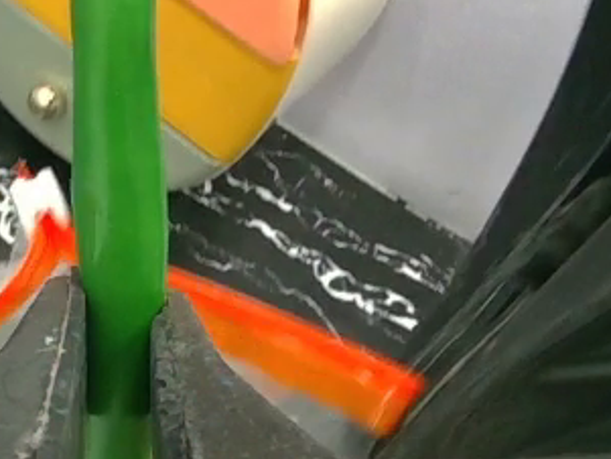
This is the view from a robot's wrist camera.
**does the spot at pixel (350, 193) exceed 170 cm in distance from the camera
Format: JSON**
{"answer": false}

